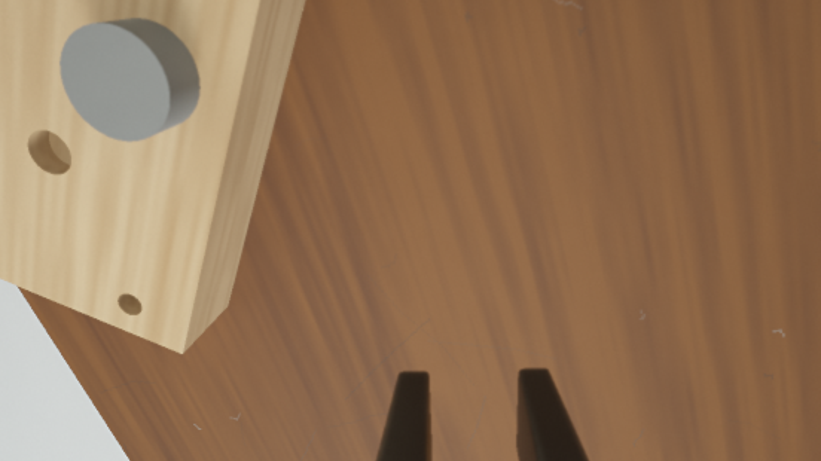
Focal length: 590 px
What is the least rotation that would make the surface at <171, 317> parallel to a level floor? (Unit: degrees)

0

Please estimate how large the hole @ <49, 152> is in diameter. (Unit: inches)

0.4

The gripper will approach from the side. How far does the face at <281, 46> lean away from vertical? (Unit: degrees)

0

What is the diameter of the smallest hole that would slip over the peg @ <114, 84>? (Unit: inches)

0.9

